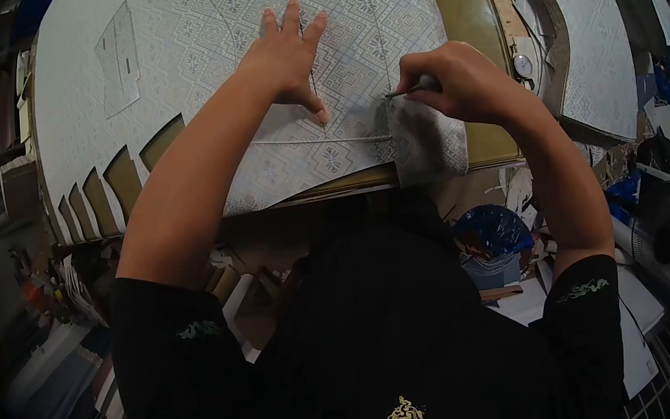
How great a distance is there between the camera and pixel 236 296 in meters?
1.385

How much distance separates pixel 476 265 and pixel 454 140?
1.028 metres

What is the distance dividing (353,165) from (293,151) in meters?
0.092

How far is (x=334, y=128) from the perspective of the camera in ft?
1.146

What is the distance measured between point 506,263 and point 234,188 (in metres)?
1.266

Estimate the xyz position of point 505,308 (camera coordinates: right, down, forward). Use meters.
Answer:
(1.003, 0.605, 1.207)

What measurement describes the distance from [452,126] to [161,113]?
1.639ft

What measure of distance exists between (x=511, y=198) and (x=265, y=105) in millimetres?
1405

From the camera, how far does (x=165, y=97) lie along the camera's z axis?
1.208ft

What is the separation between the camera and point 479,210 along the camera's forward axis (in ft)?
3.919

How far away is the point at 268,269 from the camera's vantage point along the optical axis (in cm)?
158.2

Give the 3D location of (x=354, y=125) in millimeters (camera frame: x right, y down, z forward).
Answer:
(27, -117, 345)

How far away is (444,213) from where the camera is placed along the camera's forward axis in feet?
4.096

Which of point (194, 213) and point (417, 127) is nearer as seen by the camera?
point (194, 213)

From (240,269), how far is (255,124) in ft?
5.305

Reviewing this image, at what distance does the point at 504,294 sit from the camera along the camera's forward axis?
3.989 feet

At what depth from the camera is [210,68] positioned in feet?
1.115

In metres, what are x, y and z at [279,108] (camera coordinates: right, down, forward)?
(-0.082, -0.145, 0.348)

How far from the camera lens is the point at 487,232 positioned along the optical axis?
113.6 cm
